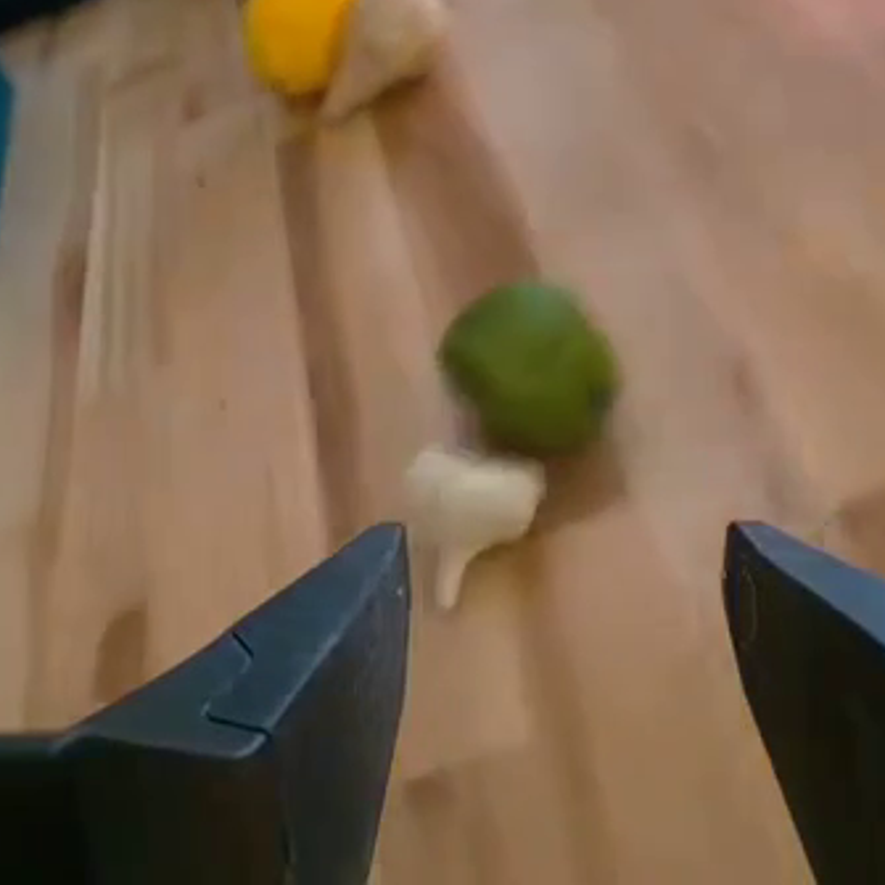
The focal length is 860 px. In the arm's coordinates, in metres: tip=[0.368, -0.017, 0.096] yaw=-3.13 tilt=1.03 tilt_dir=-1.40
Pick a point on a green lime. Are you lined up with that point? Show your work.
Green lime: pixel (524, 352)
Spot straight below the gripper: (675, 775)
Gap right in the image ≈ -0.024 m
Gap up in the image ≈ 0.098 m
Image right, in the arm's axes = (cos(yaw), sin(yaw)) = (cos(-3.13), sin(-3.13)) = (-1.000, -0.012)
Image up, in the arm's axes = (-sin(yaw), cos(yaw)) = (0.012, -1.000)
Move = gap right × image right + gap up × image up = -0.024 × (-1.000, -0.012) + 0.098 × (0.012, -1.000) = (0.025, -0.098) m
New position = tip + move = (0.368, -0.017) + (0.025, -0.098) = (0.393, -0.115) m
Length of the move = √(0.025² + (-0.098)²) = 0.101 m
Lined up (within 0.02 m)? 0.101 ≥ 0.02, so no
